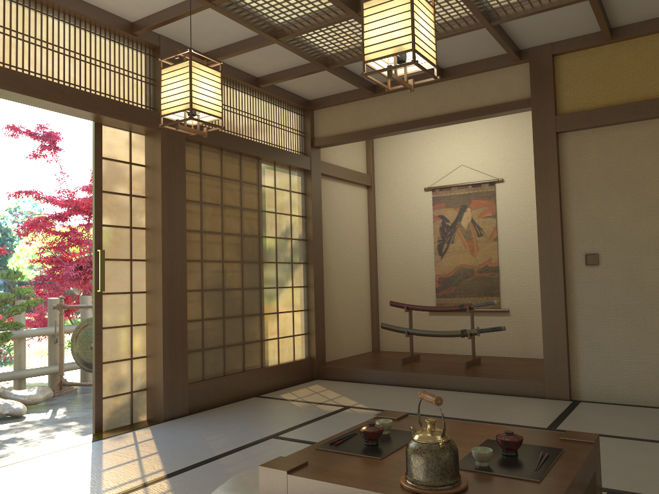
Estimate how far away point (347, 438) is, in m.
2.406
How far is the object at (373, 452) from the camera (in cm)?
239.2
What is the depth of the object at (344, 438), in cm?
242.1
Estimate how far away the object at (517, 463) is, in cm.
211.4
